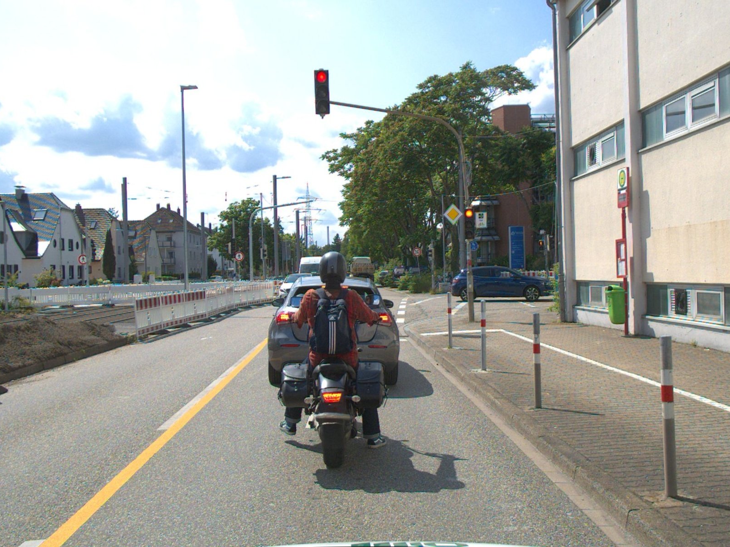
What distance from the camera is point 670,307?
13535 millimetres

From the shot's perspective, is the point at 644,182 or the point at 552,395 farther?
the point at 644,182

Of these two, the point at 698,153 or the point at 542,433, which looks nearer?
the point at 542,433

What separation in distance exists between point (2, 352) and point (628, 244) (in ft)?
39.3

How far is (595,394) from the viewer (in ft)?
27.1

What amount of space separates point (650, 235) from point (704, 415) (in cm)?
782

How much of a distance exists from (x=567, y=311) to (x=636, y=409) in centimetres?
1175

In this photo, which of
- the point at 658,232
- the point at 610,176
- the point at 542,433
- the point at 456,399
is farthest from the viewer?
the point at 610,176

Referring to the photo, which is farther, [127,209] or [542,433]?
[127,209]

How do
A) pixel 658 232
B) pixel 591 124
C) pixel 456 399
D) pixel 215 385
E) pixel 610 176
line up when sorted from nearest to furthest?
pixel 456 399 < pixel 215 385 < pixel 658 232 < pixel 610 176 < pixel 591 124

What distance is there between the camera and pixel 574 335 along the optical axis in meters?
15.0

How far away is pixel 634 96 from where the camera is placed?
14.5 metres

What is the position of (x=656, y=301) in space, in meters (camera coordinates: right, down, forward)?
(5.74, 0.54, 14.46)

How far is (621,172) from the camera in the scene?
1468cm

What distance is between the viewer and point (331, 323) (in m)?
5.77

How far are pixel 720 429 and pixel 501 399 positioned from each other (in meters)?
2.49

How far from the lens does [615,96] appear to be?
15.7 metres

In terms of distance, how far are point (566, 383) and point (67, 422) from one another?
5859 millimetres

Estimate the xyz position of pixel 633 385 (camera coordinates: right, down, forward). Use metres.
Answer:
(3.20, 1.27, 8.76)

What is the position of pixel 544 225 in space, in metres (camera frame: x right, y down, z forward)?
(11.62, -2.95, 47.51)

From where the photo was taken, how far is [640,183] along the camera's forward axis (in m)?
14.5

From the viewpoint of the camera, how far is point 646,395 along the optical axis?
8.04 m

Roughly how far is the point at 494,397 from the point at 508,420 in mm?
995
